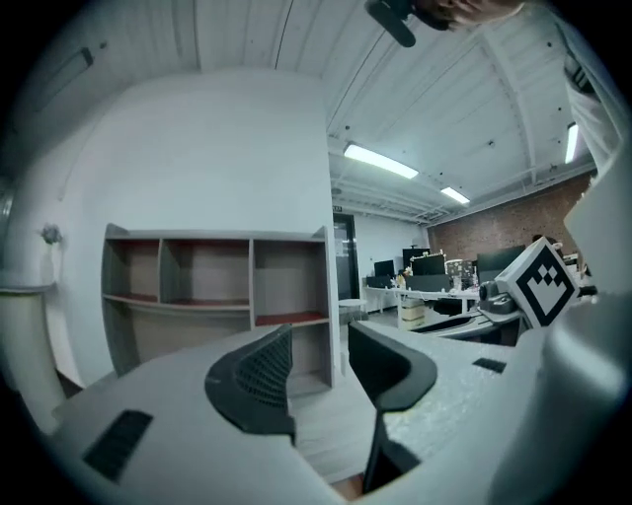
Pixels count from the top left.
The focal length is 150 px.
Is it more than 200 cm from the camera to the spot at pixel x=347, y=188?
[a] No
[b] Yes
=> b
what is distance of the spot at pixel x=455, y=274 to the camera
[a] 754.3 cm
[b] 1608.7 cm
[c] 165.8 cm
[d] 353.7 cm
=> c
Would you say the spot at pixel x=191, y=343 sits under 20 cm away from the camera?
[a] Yes
[b] No
=> b
depth of the spot at pixel x=260, y=136
[a] 120.3 cm
[b] 65.9 cm
[c] 401.1 cm
[d] 219.7 cm
=> b
